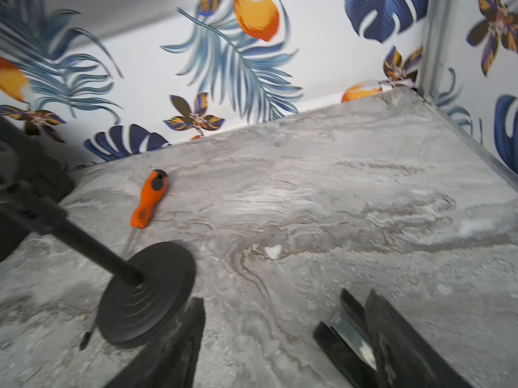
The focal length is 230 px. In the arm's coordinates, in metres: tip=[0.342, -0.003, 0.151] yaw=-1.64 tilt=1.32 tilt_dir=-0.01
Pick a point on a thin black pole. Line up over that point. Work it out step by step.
Thin black pole: at (66, 232)
Spot straight below the gripper: (326, 384)
Gap right in the picture ≈ -0.205 m
Gap up in the picture ≈ 0.083 m
Picture right, in the arm's axes = (cos(yaw), sin(yaw)) = (cos(-1.64), sin(-1.64)) = (-0.069, -0.998)
Picture up, in the arm's axes = (-sin(yaw), cos(yaw)) = (0.998, -0.069)
Move = gap right × picture right + gap up × picture up = -0.205 × (-0.069, -0.998) + 0.083 × (0.998, -0.069) = (0.097, 0.199) m
New position = tip + move = (0.342, -0.003) + (0.097, 0.199) = (0.439, 0.196) m
Length of the move = √(0.097² + 0.199²) = 0.221 m
Lined up before the move (within 0.02 m)? 0.221 ≥ 0.02, so no
